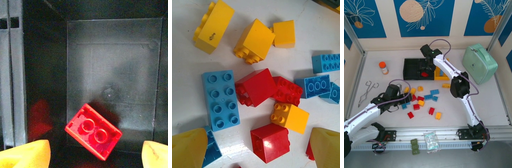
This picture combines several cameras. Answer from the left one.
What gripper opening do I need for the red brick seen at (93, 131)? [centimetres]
About 3.5 cm

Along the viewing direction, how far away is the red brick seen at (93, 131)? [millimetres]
About 158 mm

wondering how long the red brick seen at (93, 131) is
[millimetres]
About 50 mm

